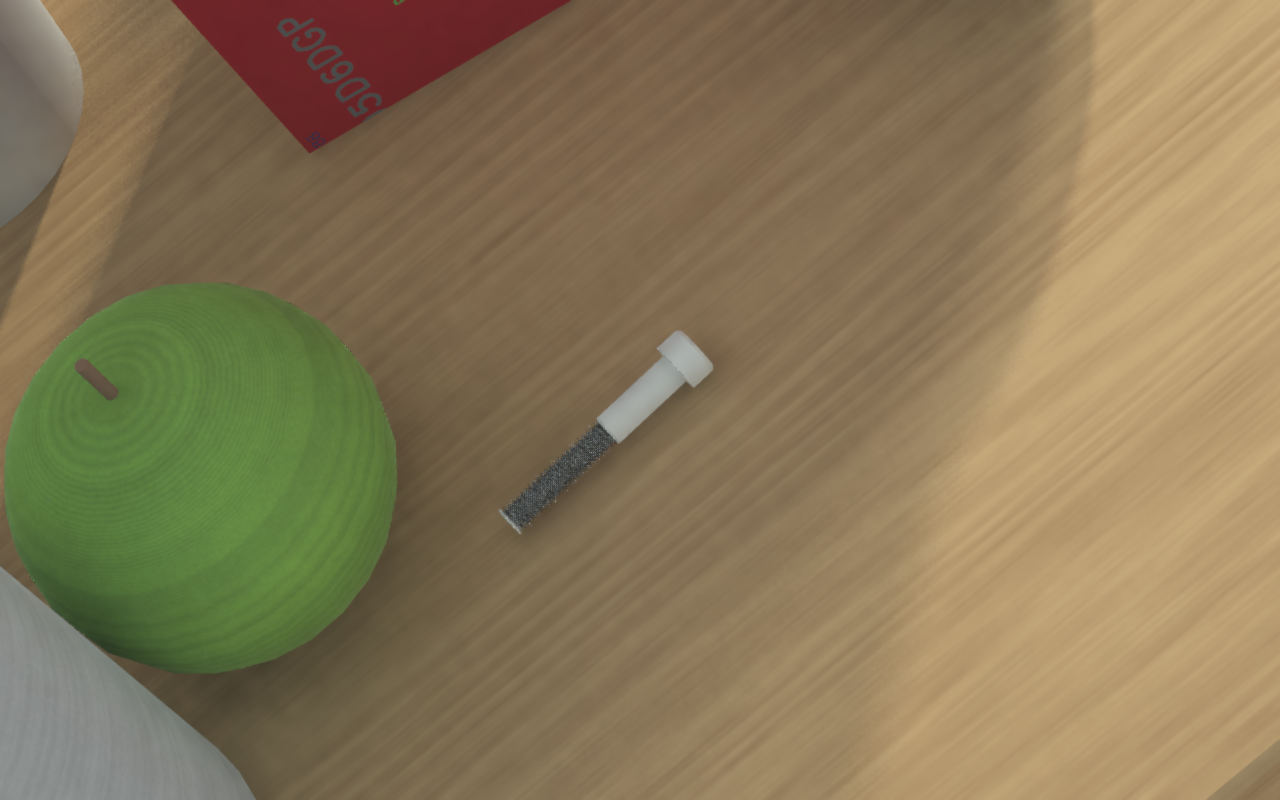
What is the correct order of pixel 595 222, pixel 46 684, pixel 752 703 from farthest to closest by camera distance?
1. pixel 595 222
2. pixel 752 703
3. pixel 46 684

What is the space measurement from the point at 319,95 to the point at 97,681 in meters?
0.15

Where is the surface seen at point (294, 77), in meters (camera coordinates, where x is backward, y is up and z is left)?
(-0.785, 0.059, 0.063)

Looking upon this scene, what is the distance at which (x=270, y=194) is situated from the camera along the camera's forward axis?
80.2 centimetres

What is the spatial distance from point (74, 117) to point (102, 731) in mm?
187

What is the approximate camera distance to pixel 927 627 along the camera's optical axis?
70.0cm

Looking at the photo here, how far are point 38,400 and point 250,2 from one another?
89mm

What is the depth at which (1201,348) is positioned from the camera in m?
0.70

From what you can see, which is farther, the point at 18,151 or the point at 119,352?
the point at 18,151

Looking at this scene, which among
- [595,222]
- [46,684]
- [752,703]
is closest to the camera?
[46,684]

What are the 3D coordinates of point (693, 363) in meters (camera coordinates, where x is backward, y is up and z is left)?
(-0.735, 0.006, -0.009)

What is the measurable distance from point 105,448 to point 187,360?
0.065 ft

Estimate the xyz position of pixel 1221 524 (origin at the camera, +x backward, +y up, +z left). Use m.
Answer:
(-0.687, -0.020, -0.093)

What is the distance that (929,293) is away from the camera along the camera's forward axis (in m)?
0.73

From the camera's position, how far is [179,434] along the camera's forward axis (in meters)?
0.70

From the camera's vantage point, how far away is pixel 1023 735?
26.91 inches

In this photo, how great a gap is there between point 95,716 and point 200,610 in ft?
0.13

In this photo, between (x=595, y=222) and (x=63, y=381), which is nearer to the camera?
(x=63, y=381)

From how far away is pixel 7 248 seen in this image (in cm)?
82.2

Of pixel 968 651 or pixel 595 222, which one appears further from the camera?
pixel 595 222

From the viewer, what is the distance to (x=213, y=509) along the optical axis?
704mm

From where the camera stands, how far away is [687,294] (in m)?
0.75

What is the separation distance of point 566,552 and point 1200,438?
0.369 ft
